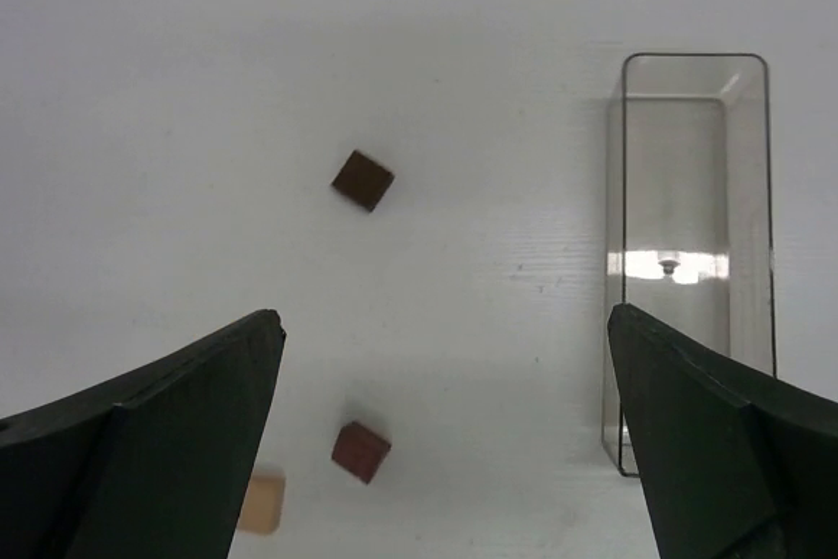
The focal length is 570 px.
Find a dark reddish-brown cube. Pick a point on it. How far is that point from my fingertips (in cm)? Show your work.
Where the fingertips would meet: at (444, 319), depth ≈ 14.9 cm
Dark reddish-brown cube: at (361, 449), depth ≈ 33.7 cm
Forward = object depth − fingertip depth = 33.7 − 14.9 = 18.8 cm
Right of the fingertips ≈ -5.6 cm
Down from the fingertips ≈ 10.2 cm
Distance = √(forward² + right² + down²) = √(18.8² + (-5.6)² + 10.2²) = 22.1 cm
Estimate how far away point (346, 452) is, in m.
0.345
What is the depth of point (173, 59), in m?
0.406
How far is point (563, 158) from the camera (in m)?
0.372
